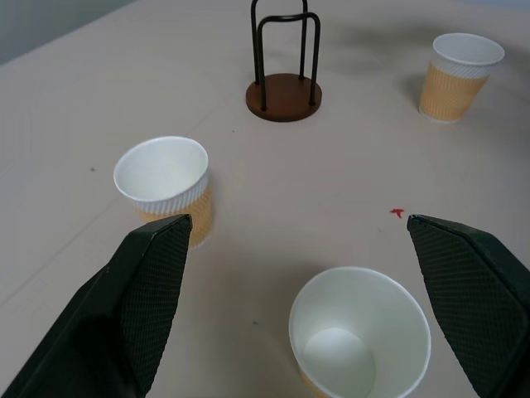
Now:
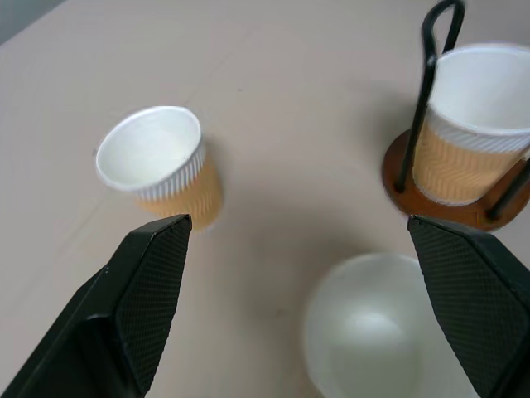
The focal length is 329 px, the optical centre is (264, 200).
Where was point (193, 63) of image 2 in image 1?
[195, 104]
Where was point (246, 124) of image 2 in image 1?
[239, 162]
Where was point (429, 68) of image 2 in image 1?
moved
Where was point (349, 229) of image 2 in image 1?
[322, 257]
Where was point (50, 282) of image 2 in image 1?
[40, 284]
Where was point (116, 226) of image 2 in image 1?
[111, 238]
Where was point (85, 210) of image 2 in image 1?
[82, 221]
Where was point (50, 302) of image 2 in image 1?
[38, 303]
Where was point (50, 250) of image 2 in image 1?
[43, 255]
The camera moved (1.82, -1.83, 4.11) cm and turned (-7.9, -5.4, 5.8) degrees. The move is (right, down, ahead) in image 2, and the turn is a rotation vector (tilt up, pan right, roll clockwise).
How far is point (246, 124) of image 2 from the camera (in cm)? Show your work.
Match in image 1: (239, 162)
Lens distortion: small
With the camera's turn undone = (239, 162) rotated by (7.9, 5.4, -5.8) degrees = (264, 116)
Parallax in x = 264 − 246 = 18 px
Pixels from centre = 264 − 264 = 0 px
Depth = (focal length × move right − pixels from centre × move ahead) ÷ parallax = (329 × 1.82 − 0 × 4.11) ÷ 18 = (598.78 − 0) ÷ 18 = 598.78 ÷ 18 = 33.3 cm
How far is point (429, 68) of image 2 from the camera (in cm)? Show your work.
Match in image 1: it moved, so can't triangulate
Depth ≈ 17.2 cm
